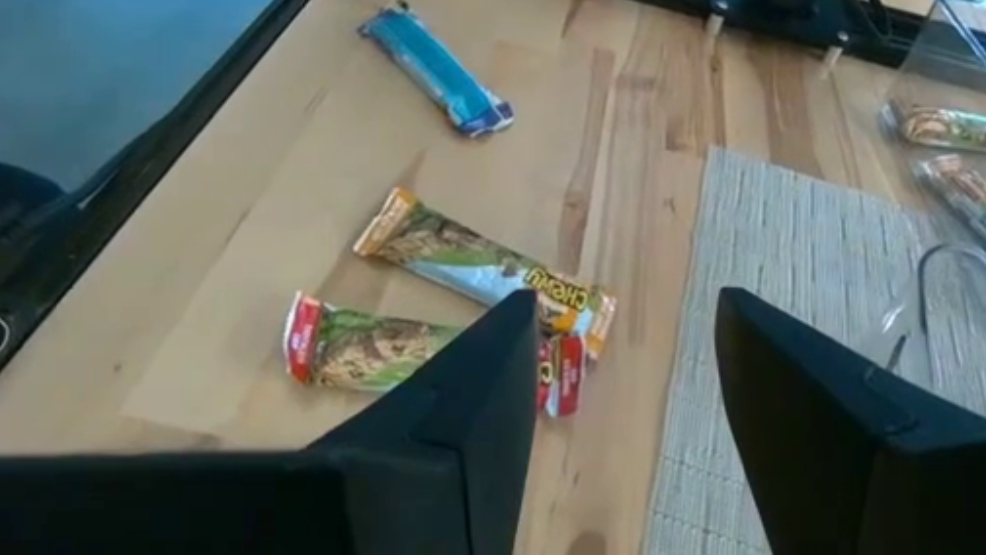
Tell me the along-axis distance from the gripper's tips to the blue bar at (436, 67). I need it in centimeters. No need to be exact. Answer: 32 cm
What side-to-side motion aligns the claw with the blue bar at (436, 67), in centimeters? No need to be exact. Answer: Left by 10 cm
